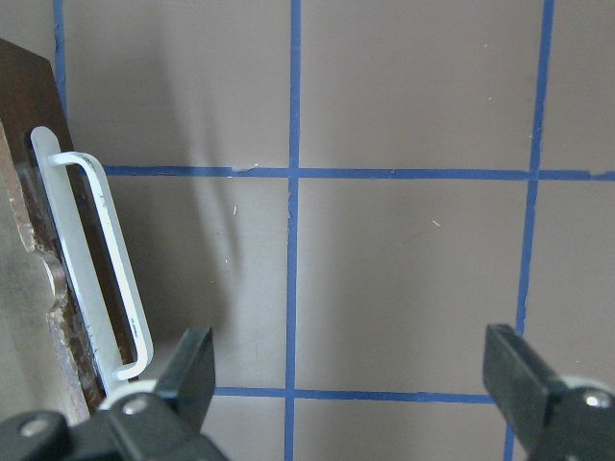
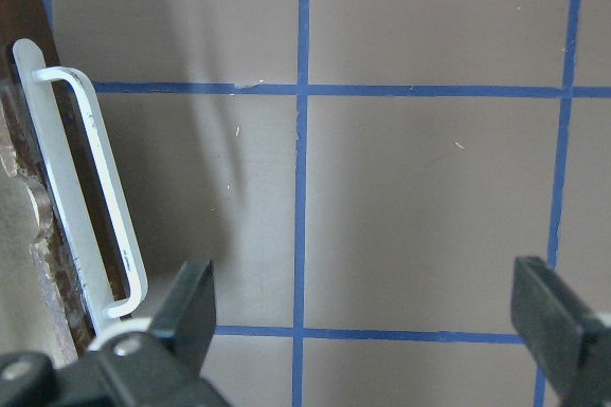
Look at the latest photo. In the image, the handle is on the left.
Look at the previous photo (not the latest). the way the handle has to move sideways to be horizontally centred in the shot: right.
